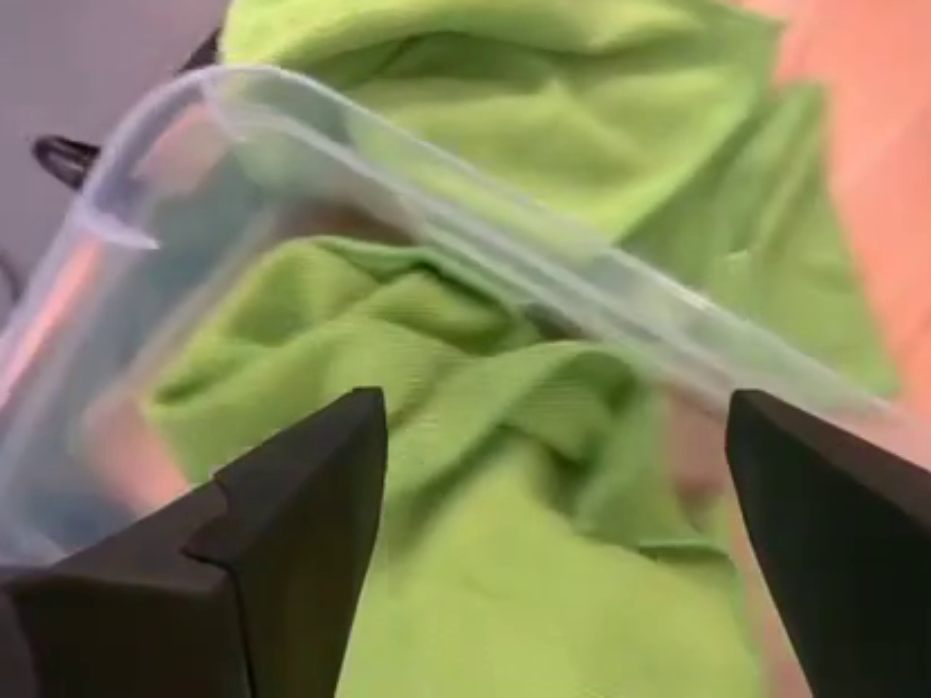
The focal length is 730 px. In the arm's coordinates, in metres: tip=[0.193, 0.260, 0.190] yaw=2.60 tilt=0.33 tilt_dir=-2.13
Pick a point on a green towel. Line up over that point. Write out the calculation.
Green towel: at (557, 66)
Going straight down, the gripper lands at: (535, 360)
Error right in the image ≈ 0.013 m
Error up in the image ≈ 0.108 m
Image right, in the arm's axes = (cos(yaw), sin(yaw)) = (cos(2.60), sin(2.60)) = (-0.857, 0.516)
Image up, in the arm's axes = (-sin(yaw), cos(yaw)) = (-0.516, -0.857)
Move = error right × image right + error up × image up = 0.013 × (-0.857, 0.516) + 0.108 × (-0.516, -0.857) = (-0.067, -0.086) m
New position = tip + move = (0.193, 0.260) + (-0.067, -0.086) = (0.126, 0.174) m
Length of the move = √((-0.067)² + (-0.086)²) = 0.109 m
Lined up to begin with (within 0.02 m)? 0.109 ≥ 0.02, so no
